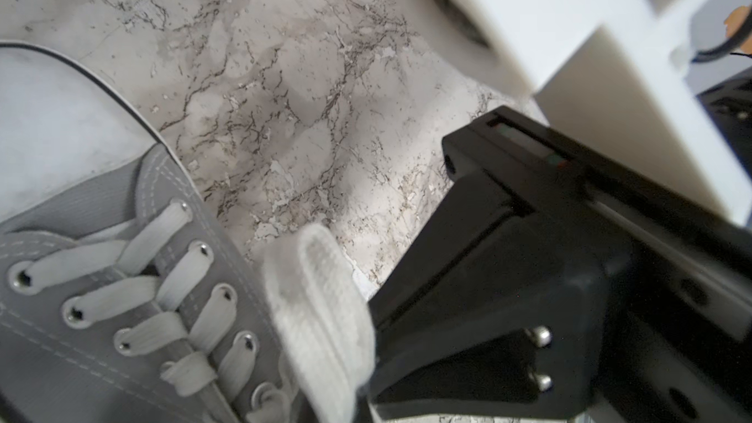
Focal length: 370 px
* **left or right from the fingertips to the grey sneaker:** left
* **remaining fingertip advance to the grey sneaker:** 0.9 in
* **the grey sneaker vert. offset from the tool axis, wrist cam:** 0.6 in up
